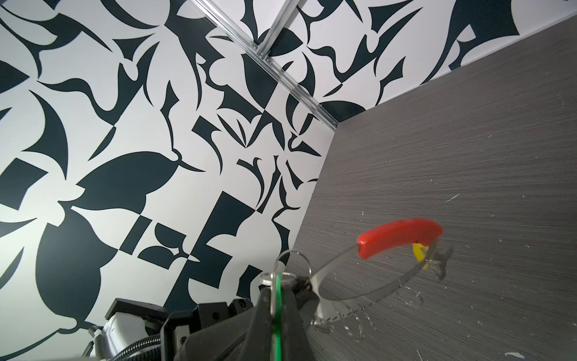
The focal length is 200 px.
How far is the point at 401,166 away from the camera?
0.493 m

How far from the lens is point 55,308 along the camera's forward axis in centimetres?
47.5

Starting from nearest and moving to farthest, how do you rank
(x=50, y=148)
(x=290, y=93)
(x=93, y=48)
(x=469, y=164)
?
(x=469, y=164) → (x=50, y=148) → (x=93, y=48) → (x=290, y=93)

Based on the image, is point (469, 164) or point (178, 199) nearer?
point (469, 164)

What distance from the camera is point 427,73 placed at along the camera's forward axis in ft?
1.849

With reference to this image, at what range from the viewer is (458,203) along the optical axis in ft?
1.172

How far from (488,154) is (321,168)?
0.544 metres

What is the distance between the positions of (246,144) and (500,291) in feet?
2.184

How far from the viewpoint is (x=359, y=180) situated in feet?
1.941

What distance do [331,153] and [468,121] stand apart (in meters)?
0.412

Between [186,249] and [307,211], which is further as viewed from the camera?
[307,211]

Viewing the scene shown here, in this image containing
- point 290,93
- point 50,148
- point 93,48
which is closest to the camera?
point 50,148

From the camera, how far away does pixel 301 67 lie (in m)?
0.739

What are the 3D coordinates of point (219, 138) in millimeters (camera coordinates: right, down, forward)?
(-189, -139, 685)

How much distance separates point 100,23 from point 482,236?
972 millimetres

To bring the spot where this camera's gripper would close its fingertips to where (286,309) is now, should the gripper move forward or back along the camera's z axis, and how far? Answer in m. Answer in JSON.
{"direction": "back", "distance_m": 0.018}

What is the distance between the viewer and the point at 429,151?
45.1 cm

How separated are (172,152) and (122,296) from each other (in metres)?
0.389

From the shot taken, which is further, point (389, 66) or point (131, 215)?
point (389, 66)

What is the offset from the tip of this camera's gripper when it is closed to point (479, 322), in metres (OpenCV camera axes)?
(0.277, 0.126, 0.178)

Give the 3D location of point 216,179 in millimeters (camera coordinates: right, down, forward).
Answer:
(-196, -10, 669)

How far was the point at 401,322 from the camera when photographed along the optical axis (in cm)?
34.2

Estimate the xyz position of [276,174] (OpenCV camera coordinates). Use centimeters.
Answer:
(0.1, -2.7, 77.3)

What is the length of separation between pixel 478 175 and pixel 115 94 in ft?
2.802

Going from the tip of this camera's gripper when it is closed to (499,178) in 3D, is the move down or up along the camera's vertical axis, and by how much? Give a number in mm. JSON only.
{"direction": "up", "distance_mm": 57}

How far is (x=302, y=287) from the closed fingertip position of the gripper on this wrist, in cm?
2.5

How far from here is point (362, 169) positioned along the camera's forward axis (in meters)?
0.602
